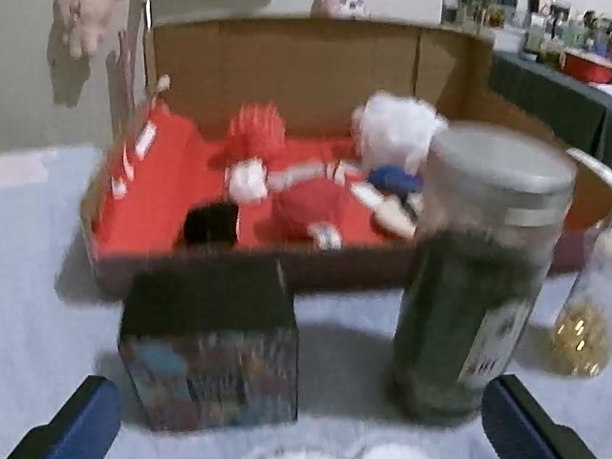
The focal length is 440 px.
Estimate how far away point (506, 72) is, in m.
1.05
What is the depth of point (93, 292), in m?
0.26
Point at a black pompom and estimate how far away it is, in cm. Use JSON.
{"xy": [213, 222], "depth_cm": 27.6}
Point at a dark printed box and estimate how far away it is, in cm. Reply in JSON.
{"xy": [213, 351], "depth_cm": 15.5}
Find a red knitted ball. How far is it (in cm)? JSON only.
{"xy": [309, 208], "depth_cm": 28.7}
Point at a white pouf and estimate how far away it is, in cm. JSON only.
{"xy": [399, 126], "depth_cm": 37.9}
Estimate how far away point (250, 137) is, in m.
0.38
